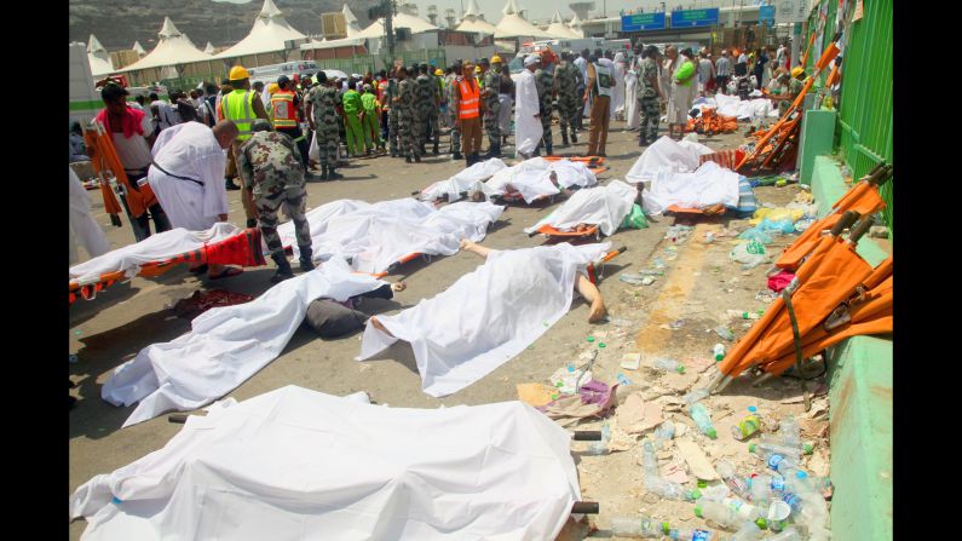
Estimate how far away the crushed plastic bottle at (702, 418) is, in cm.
298.8
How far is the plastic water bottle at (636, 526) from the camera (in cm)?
239.3
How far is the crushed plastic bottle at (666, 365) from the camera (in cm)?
356.4
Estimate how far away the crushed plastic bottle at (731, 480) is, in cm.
257.7
